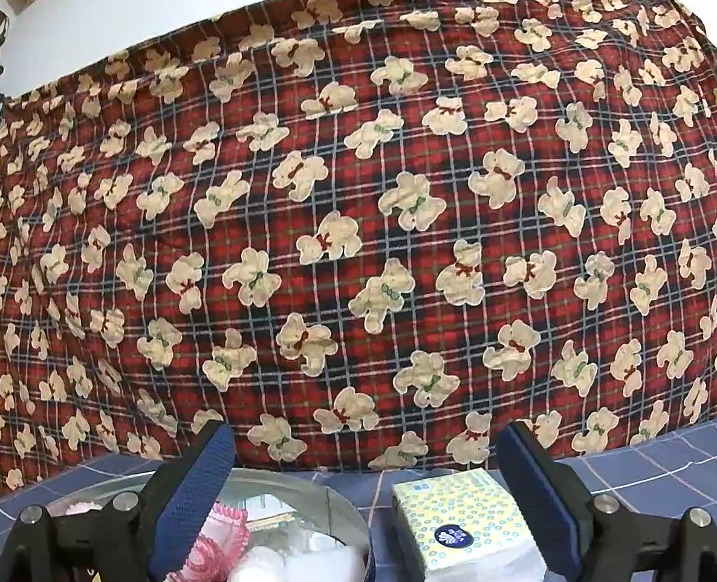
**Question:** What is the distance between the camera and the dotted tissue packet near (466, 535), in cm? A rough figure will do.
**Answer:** 20

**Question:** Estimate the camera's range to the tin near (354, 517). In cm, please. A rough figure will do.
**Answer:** 23

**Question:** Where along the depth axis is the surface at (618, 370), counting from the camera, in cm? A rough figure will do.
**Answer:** 41

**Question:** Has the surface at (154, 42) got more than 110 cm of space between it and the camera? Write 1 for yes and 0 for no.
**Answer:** 0

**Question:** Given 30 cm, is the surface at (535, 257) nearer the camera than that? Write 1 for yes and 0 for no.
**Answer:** 0

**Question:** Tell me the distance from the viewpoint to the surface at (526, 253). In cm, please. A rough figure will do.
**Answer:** 42

